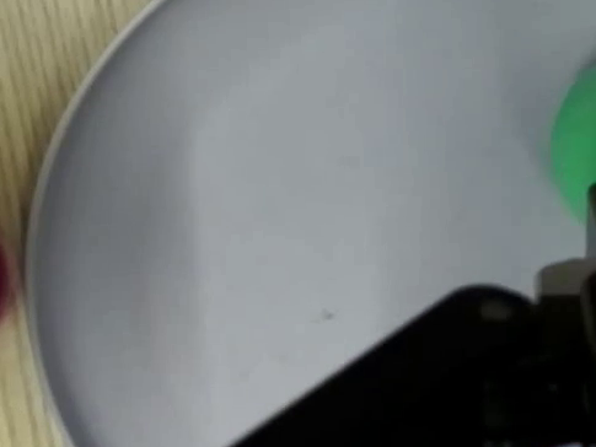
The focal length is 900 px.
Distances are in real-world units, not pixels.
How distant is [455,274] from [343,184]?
4.7 cm

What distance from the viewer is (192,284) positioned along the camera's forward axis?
1.016 feet

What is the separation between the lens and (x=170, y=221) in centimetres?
30.3

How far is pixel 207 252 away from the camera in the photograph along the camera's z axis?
1.001 ft

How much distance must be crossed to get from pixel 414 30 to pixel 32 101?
0.121m

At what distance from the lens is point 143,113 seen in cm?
29.0

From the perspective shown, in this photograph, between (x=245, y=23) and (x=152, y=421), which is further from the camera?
(x=152, y=421)

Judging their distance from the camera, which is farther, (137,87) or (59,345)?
(59,345)

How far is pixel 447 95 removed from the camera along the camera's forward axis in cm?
27.1

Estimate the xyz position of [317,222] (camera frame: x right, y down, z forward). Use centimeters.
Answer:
(0.7, 0.0, 29.5)

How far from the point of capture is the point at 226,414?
1.069 feet

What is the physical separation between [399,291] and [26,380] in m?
0.134

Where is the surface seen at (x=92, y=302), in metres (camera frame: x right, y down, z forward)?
(-0.064, 0.025, 0.314)

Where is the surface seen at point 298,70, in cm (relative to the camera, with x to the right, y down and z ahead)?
(0.0, -4.7, 27.8)

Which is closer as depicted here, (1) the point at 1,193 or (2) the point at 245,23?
(2) the point at 245,23

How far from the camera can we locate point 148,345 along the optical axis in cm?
31.8

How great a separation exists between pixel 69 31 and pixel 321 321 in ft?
0.394

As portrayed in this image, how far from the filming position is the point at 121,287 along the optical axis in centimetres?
31.2

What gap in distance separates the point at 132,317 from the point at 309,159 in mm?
80

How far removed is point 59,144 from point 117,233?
0.109 feet

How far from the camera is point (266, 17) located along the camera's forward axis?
27.3 centimetres
